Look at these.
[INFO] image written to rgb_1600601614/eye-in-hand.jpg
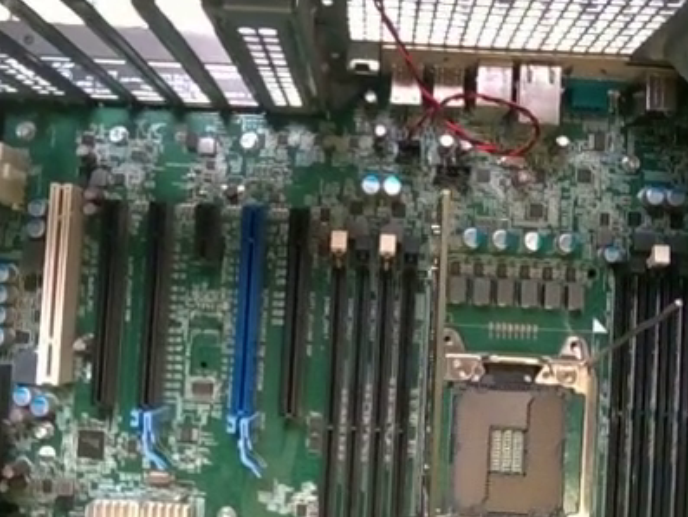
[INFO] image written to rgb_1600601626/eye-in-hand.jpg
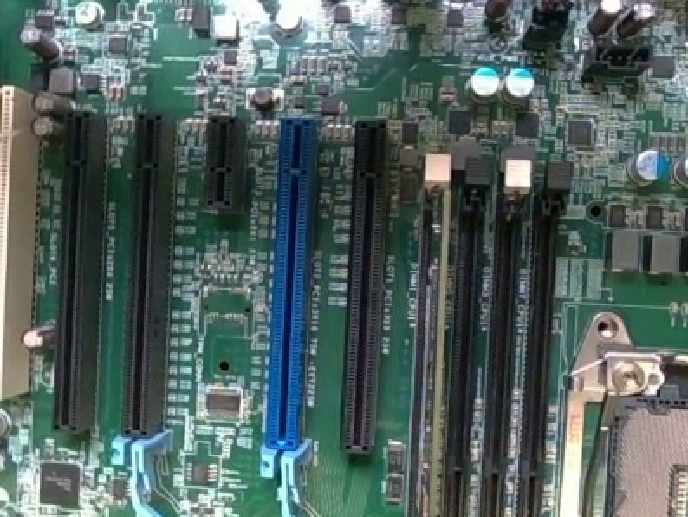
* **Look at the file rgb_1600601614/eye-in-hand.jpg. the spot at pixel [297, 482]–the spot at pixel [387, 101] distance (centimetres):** 17.4
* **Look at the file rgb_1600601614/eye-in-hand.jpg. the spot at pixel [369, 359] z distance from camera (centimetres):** 30.0
